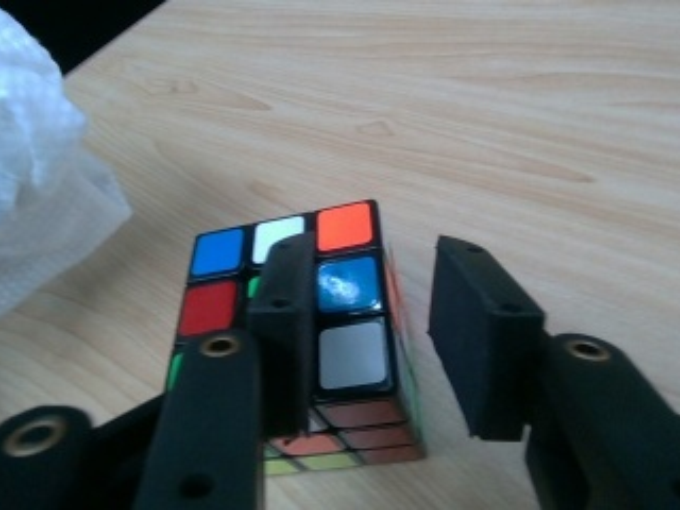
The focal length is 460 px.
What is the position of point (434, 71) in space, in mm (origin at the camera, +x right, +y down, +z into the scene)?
(52, -101, 254)

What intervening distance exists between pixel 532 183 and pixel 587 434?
0.491ft

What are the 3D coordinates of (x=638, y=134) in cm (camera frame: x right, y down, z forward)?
(12.2, -4.9, 19.1)

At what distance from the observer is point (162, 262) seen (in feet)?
0.718

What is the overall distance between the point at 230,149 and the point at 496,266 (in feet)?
0.664

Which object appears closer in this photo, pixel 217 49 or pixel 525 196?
pixel 525 196

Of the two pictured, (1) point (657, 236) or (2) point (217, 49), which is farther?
(2) point (217, 49)

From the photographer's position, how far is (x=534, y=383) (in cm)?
7.6

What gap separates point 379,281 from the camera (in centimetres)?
9.7

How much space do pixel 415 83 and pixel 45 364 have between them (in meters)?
0.228

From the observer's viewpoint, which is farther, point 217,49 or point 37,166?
point 217,49

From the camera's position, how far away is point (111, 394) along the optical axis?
7.11 inches

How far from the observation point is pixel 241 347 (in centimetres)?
7.1

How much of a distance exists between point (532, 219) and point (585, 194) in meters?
0.023

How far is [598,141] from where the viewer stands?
195mm

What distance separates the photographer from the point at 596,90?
0.699ft

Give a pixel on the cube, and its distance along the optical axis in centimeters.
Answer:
[347, 287], 9.7 centimeters

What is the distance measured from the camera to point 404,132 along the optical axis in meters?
0.229
